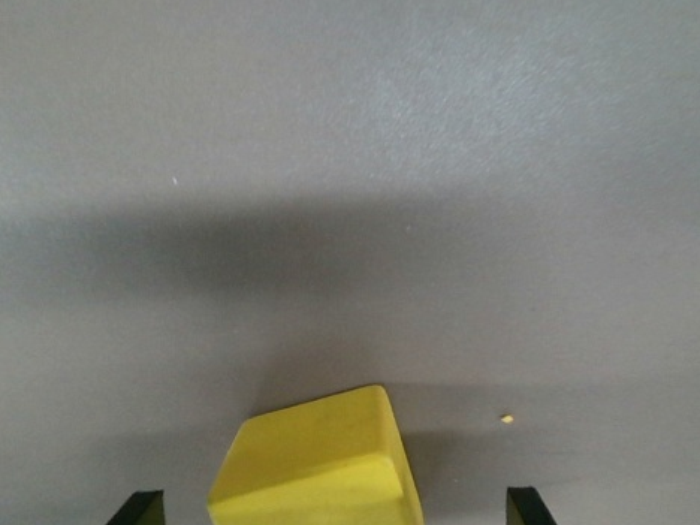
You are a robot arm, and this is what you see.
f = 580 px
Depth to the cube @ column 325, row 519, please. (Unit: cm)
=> ~14.3 centimetres
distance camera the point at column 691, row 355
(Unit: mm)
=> ~182 millimetres
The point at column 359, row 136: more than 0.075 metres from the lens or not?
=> yes
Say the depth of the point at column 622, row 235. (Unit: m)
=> ~0.178 metres
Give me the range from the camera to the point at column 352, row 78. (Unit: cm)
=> ~17.4 centimetres
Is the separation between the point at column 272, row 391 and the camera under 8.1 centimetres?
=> no
